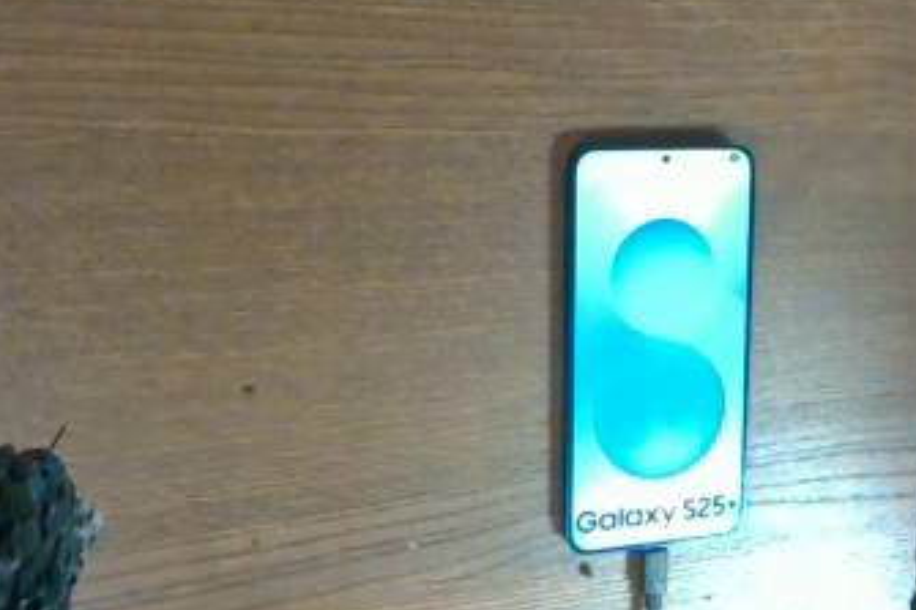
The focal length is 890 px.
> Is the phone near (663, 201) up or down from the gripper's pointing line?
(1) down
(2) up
(1)
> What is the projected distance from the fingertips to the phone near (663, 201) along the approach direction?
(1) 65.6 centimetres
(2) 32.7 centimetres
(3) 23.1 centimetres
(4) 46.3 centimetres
(3)
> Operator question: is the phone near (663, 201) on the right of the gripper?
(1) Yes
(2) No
(1)
